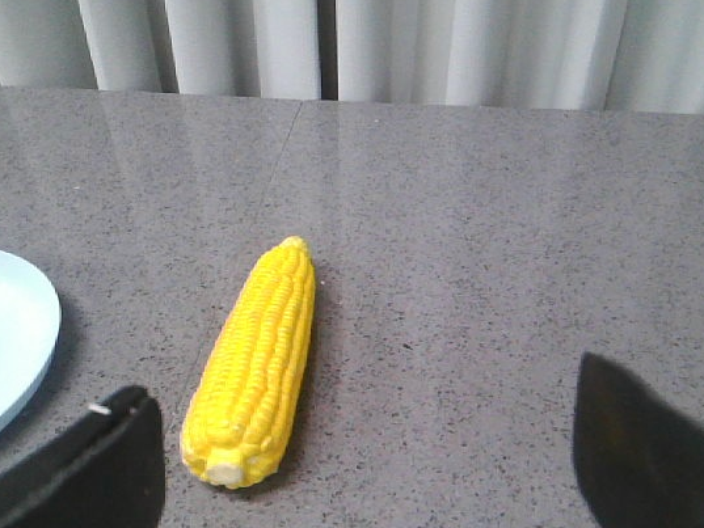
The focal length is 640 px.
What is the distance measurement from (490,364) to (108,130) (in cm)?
44.2

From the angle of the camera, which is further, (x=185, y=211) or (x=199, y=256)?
(x=185, y=211)

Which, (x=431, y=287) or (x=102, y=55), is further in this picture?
(x=102, y=55)

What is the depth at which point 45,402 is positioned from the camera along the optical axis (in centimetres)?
35.9

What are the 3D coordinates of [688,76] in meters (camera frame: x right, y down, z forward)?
(0.341, -0.190, 0.651)

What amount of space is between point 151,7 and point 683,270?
56.4 centimetres

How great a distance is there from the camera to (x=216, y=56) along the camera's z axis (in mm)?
686

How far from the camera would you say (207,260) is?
1.508 feet

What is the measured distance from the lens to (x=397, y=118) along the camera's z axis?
0.649 meters

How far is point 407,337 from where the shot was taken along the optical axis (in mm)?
397

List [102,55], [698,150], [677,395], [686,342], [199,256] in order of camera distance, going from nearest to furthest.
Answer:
[677,395] < [686,342] < [199,256] < [698,150] < [102,55]

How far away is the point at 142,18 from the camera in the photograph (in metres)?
0.676

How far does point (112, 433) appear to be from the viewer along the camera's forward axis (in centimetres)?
9.6

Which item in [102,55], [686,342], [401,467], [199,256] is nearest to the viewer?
[401,467]

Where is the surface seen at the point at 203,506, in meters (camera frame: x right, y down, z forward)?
(-0.069, 0.114, 0.308)

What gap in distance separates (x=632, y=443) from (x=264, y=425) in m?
0.217

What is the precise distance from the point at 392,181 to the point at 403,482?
292 mm

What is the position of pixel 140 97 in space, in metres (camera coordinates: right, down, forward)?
(-0.223, -0.176, 0.687)

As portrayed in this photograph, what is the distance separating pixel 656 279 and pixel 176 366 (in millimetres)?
319

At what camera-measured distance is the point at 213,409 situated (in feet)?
0.969

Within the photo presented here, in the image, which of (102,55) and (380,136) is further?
(102,55)

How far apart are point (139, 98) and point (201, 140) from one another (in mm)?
125

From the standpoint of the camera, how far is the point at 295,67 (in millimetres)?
676
